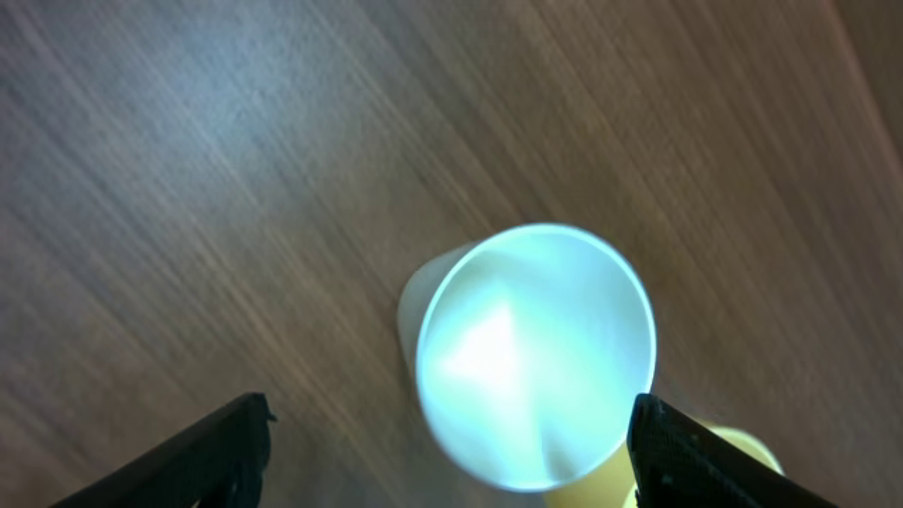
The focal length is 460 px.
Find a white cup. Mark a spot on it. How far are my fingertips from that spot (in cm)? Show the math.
Where the fingertips would meet: pixel (447, 416), depth ~ 9.5 cm
White cup: pixel (566, 319), depth ~ 16.5 cm
Ahead = object depth - fingertip depth = 16.5 - 9.5 = 7.0 cm
Right of the fingertips ~ 4.2 cm
Down from the fingertips ~ -1.0 cm
Distance = sqrt(ahead**2 + right**2 + down**2) = sqrt(7.0**2 + 4.2**2 + (-1.0)**2) = 8.2 cm
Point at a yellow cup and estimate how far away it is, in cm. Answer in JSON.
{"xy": [603, 488], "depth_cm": 15.3}
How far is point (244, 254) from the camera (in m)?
0.185
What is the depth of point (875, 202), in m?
0.298
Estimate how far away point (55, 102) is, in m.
0.165
